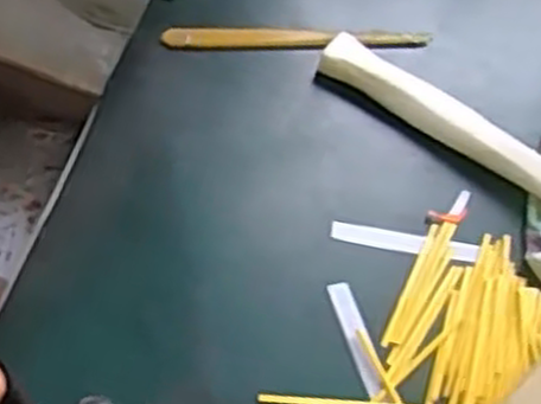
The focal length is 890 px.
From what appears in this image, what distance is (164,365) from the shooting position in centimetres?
57.6

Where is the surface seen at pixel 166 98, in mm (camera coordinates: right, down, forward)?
(-79, -78, 680)

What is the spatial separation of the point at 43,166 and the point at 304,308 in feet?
2.404

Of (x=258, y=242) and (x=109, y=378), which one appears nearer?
(x=109, y=378)

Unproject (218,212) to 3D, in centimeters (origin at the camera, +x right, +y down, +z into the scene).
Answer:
(-3.7, 0.8, 63.5)

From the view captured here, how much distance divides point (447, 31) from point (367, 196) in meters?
0.181

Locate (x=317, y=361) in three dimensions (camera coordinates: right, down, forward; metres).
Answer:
(0.031, 0.107, 0.591)

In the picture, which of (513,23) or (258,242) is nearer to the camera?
(258,242)

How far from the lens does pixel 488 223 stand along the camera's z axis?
0.673m

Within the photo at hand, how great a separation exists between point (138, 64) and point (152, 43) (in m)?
0.023

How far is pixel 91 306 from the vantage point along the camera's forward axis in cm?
58.8

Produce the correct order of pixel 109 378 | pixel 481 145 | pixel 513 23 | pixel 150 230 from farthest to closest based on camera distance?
pixel 513 23 > pixel 481 145 > pixel 150 230 > pixel 109 378

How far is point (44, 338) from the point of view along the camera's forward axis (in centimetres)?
56.8

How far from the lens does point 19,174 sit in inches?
48.67

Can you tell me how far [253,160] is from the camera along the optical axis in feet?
2.168

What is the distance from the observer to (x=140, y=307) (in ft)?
1.948

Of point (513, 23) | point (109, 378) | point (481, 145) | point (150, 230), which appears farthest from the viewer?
point (513, 23)

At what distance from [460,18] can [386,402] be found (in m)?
0.346

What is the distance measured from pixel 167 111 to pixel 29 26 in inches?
19.89

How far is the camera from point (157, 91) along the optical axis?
684 millimetres

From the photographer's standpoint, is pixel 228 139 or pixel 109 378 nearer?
pixel 109 378

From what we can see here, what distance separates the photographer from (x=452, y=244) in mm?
659

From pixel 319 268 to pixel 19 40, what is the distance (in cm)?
63.0
